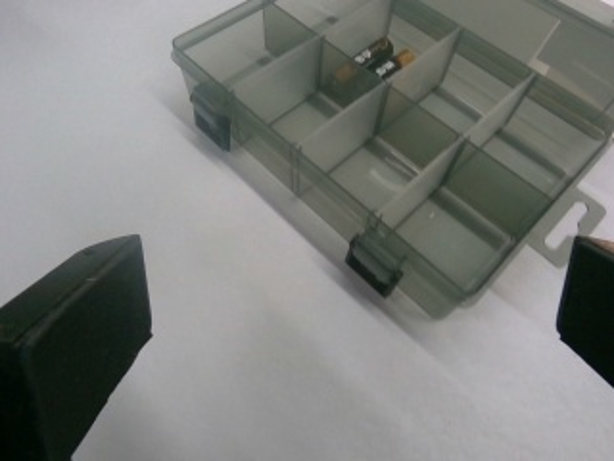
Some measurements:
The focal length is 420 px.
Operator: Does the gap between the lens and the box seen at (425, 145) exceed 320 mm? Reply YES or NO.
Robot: NO
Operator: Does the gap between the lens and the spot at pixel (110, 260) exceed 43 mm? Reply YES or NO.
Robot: YES
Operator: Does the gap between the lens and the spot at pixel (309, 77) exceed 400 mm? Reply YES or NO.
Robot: NO
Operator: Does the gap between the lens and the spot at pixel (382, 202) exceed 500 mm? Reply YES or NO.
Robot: NO
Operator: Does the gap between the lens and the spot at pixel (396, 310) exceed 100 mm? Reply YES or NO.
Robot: YES
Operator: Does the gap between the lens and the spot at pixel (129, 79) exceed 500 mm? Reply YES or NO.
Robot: NO
